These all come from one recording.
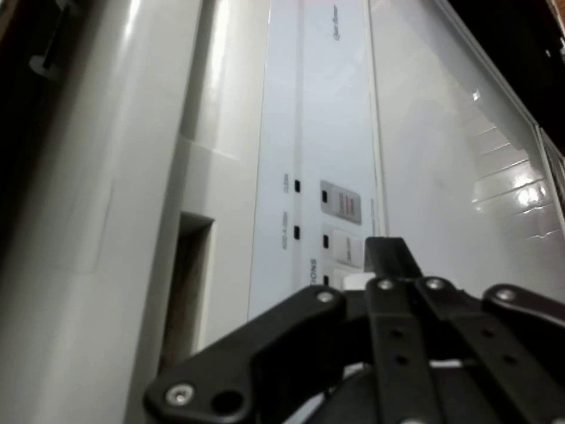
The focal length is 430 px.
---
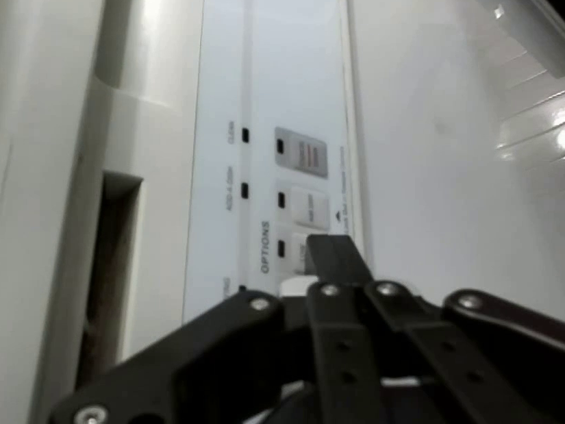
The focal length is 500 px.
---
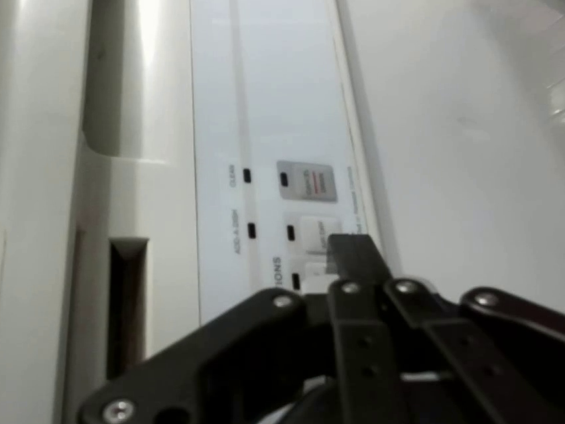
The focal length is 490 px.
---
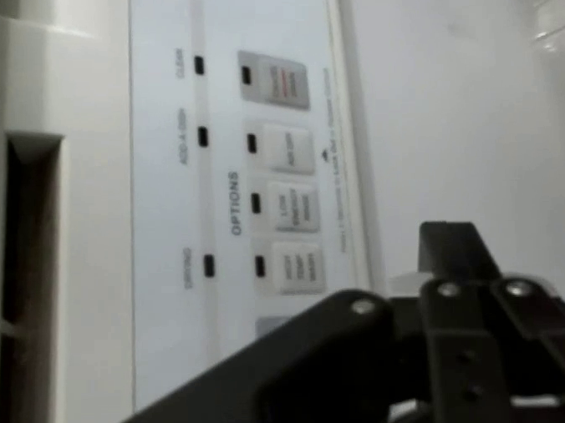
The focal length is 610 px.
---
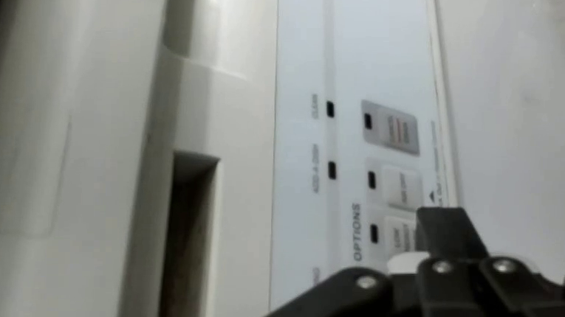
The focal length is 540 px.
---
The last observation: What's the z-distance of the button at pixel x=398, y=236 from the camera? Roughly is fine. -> 17 centimetres
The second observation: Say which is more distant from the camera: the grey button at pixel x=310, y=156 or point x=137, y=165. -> the grey button at pixel x=310, y=156
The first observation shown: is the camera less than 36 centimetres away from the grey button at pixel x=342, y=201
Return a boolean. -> true
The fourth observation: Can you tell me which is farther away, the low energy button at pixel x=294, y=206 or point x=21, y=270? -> the low energy button at pixel x=294, y=206
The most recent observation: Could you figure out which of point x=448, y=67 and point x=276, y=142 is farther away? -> point x=448, y=67
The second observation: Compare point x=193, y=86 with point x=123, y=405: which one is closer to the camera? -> point x=123, y=405
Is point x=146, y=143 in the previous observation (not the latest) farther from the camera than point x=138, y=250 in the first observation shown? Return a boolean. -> true
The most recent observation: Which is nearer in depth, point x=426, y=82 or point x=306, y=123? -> point x=306, y=123
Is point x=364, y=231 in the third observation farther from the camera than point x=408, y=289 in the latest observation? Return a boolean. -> true
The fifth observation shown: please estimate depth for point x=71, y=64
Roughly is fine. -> 12 centimetres
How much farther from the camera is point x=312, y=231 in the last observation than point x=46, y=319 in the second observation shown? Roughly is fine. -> 5 centimetres
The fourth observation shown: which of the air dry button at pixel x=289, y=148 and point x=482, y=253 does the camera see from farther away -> the air dry button at pixel x=289, y=148
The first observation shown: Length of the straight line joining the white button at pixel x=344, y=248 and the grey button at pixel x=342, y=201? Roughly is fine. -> 2 centimetres
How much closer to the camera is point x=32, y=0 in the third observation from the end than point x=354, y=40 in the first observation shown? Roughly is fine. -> 11 centimetres
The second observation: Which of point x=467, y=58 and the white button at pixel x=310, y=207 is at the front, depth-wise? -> the white button at pixel x=310, y=207
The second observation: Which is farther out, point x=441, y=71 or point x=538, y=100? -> point x=538, y=100
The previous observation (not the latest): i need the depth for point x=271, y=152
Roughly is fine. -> 18 centimetres
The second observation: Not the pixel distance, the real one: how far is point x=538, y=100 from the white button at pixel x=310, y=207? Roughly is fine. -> 38 centimetres
